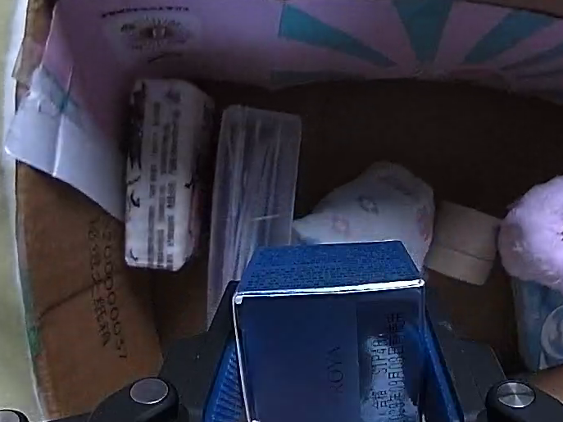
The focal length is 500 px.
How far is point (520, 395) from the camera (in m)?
0.08
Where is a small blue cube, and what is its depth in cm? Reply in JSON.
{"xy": [330, 323], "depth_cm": 10.1}
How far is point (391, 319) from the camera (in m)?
0.10
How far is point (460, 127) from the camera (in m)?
0.24
